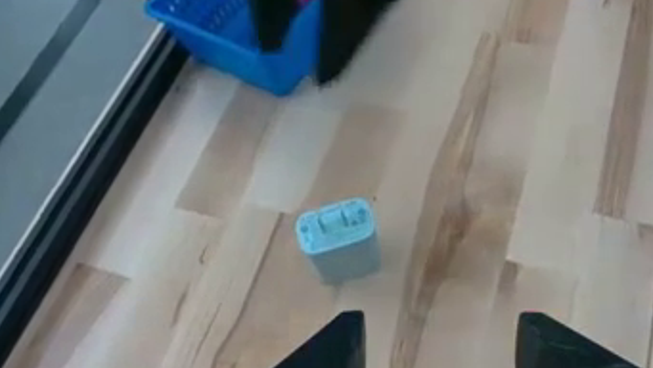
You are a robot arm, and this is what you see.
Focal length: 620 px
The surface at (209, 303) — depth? 15.0 in
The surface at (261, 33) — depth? 13.4 in
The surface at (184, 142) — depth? 17.9 in
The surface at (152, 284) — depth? 15.6 in
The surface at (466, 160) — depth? 15.7 in
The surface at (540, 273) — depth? 13.6 in
